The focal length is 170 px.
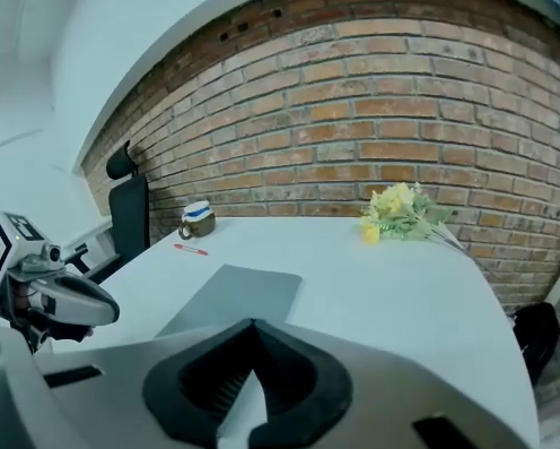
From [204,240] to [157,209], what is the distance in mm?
754

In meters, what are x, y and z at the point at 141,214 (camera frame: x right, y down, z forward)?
(-0.675, -0.061, 0.682)

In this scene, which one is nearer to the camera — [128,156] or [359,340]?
[359,340]

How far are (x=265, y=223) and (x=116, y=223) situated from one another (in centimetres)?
100.7

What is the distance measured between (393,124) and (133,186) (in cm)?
111.6

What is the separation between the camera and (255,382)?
13.2cm

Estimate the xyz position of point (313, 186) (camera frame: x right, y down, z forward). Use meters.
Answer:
(0.108, -0.124, 0.551)

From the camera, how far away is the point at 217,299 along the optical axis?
24.1cm

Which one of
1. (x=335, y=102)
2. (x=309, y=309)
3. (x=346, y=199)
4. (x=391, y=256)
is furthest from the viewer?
(x=346, y=199)

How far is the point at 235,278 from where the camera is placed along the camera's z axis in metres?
0.283

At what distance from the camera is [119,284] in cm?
29.0

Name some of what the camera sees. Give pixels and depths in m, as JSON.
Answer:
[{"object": "pen", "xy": [194, 250], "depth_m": 0.395}]

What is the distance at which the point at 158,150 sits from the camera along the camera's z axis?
0.709m

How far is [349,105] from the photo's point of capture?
41.4 centimetres

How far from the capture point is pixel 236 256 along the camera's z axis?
351 millimetres

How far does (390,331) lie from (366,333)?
0.095 ft

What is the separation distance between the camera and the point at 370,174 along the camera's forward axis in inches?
18.70
